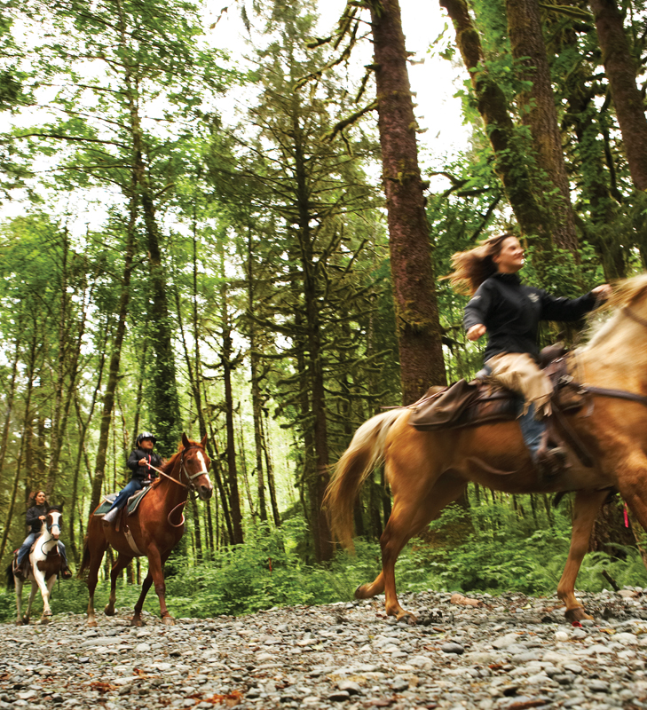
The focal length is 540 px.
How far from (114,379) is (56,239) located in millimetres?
5400

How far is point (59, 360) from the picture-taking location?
1581cm

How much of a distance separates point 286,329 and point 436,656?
10167mm

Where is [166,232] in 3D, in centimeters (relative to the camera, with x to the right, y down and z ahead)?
(-551, -431, 1878)

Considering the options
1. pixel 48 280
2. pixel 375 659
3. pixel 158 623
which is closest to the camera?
pixel 375 659

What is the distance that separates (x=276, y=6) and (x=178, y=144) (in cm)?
574

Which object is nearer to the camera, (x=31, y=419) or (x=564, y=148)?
(x=564, y=148)

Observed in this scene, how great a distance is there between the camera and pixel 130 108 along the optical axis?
693 inches

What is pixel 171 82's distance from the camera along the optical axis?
16.6 metres

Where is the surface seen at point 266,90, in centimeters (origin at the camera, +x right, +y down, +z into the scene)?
(-147, -686, 1388)

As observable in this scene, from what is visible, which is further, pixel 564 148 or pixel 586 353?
pixel 564 148

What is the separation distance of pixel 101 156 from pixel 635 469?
1886 cm

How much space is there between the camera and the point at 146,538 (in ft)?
27.2

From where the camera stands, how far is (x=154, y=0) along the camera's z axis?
15.8 metres

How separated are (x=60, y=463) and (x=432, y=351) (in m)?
21.1

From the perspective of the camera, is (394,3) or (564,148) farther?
(564,148)

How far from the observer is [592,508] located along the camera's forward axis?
15.3 feet

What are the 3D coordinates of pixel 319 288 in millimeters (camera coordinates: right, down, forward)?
(-117, -1740, 14102)

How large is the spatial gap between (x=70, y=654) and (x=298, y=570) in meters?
4.75

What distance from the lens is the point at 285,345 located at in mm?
15805

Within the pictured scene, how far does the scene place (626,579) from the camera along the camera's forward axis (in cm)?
594

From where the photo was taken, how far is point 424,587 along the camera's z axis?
269 inches

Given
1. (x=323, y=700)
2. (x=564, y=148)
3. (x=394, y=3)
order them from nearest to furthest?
(x=323, y=700) → (x=394, y=3) → (x=564, y=148)
